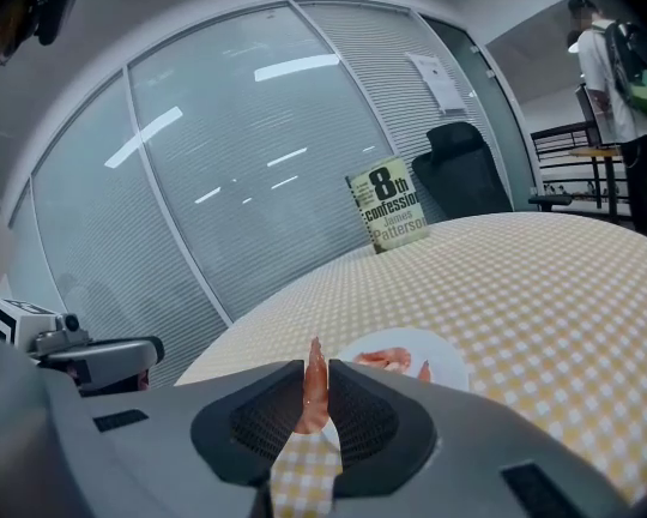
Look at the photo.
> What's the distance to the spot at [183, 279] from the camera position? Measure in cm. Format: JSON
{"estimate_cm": 69.2}
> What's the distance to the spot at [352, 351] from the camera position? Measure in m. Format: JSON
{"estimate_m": 0.212}
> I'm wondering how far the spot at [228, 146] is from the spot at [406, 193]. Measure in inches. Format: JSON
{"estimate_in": 29.1}
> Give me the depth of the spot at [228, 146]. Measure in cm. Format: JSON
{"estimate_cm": 67.3}
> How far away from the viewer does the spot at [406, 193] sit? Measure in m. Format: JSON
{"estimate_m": 0.474}
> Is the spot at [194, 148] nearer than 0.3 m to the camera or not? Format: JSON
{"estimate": false}
